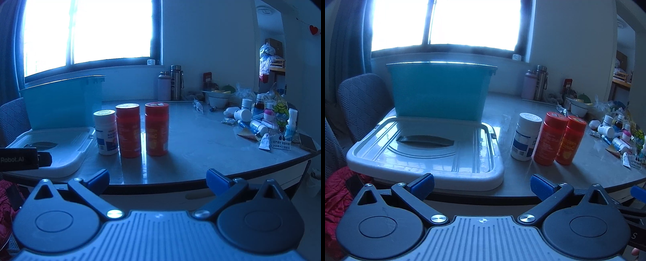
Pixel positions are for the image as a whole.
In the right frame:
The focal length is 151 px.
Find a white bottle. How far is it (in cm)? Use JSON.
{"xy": [526, 136], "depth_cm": 28.9}
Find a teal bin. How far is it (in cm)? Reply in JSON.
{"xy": [439, 92], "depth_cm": 37.9}
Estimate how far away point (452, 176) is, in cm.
21.9
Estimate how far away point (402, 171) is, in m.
0.209
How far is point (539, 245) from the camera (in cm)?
4.3
